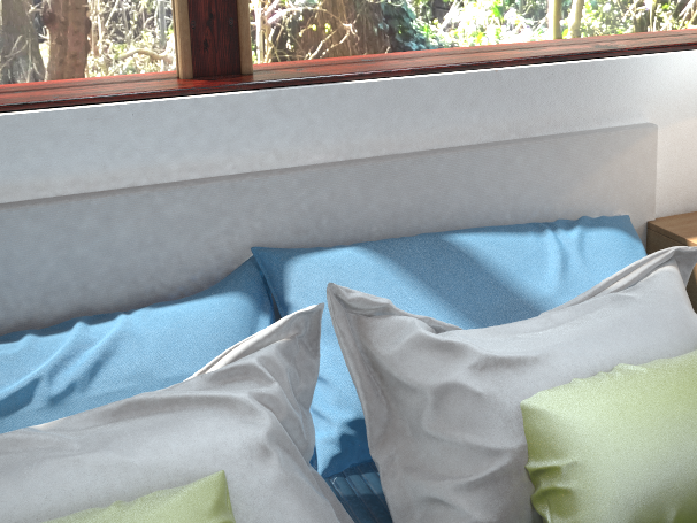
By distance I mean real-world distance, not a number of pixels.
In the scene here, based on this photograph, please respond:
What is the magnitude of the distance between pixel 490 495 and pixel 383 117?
838 millimetres

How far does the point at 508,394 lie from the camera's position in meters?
1.59

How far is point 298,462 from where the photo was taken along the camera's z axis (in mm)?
1582

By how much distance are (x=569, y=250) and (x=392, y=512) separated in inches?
28.5

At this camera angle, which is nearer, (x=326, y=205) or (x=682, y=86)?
(x=326, y=205)

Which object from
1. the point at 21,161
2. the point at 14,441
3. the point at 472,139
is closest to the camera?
the point at 14,441

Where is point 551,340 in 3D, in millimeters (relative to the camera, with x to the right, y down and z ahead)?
(337, 131, 1671)

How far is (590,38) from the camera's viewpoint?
7.64 feet

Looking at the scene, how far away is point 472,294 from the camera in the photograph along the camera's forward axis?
1948 mm

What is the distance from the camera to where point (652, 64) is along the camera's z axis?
7.37ft

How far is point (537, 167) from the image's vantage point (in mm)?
2176

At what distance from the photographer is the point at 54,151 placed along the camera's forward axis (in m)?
1.86

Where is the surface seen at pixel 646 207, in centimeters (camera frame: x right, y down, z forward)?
(70, -12, 231)

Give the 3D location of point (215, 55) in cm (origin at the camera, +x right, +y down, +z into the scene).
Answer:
(-27, -42, 203)

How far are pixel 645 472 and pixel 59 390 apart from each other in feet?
2.97

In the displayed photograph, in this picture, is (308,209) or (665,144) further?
(665,144)

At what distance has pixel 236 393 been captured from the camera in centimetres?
156

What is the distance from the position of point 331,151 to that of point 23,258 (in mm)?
609

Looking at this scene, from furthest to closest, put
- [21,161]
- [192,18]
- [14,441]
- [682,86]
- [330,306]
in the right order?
[682,86]
[192,18]
[21,161]
[330,306]
[14,441]

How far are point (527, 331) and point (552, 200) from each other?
0.56m

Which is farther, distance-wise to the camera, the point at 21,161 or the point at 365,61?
the point at 365,61

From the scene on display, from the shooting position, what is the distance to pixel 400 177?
81.4 inches

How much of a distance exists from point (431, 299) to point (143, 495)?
688 millimetres
